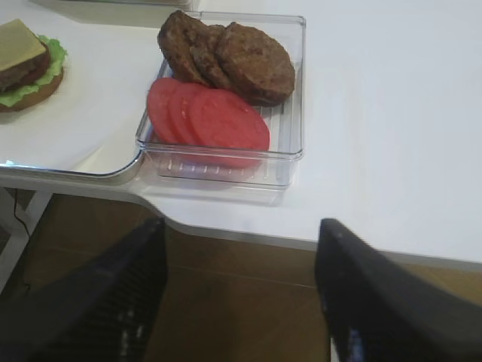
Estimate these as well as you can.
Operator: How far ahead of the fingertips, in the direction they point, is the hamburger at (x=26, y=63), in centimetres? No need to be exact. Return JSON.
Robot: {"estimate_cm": 27}
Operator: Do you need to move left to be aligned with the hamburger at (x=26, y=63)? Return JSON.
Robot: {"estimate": true}
